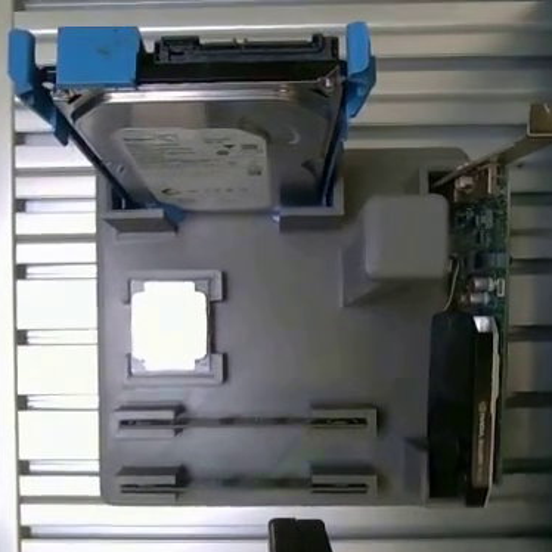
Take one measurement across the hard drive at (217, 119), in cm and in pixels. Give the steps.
Actual size: about 10.9 cm
Edges: (48, 122), (349, 117)
Size in pixels = sqrt((349 - 48)^2 + (122 - 117)^2) = 301 px
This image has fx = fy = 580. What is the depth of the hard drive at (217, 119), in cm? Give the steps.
Depth = focal length * actual size / size in pixels = 580 * 10.9 / 301 = 21.0 cm
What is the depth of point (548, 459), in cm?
34.3
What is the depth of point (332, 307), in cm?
33.6
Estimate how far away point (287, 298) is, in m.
0.337
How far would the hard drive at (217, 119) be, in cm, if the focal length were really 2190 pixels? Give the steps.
Depth = focal length * actual size / size in pixels = 2190 * 10.9 / 301 = 79.3 cm
